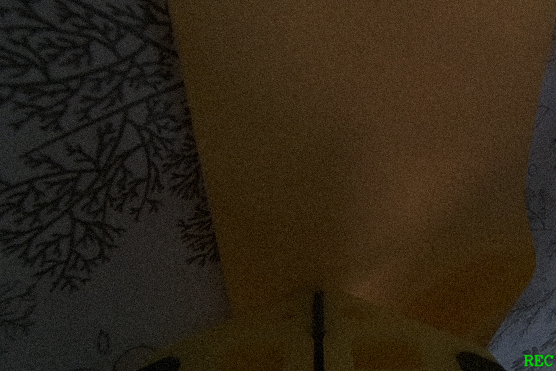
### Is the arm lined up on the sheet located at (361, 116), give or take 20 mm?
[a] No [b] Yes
a

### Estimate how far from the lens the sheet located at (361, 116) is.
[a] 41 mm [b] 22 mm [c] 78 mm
c

